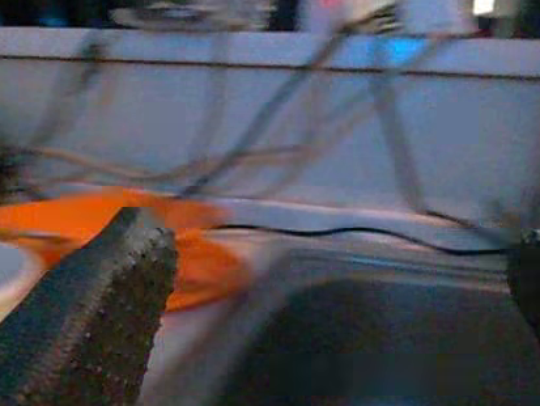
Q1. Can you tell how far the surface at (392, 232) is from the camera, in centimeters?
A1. The depth is 58.3 centimeters.

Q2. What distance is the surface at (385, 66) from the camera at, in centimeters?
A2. Maybe 53.0 centimeters.

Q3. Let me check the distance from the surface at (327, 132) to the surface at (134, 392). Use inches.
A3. 20.4 inches or so.

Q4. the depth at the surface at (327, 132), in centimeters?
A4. About 58.1 centimeters.

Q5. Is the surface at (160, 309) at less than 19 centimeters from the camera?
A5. yes

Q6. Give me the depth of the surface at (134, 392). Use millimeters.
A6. 81 millimeters or so.

